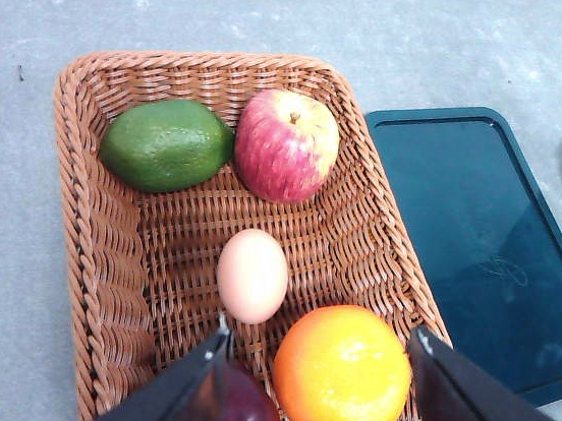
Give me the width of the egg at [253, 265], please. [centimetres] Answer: 4
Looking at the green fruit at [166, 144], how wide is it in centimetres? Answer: 6
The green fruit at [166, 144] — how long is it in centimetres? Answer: 8
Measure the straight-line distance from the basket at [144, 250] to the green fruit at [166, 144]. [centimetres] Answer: 7
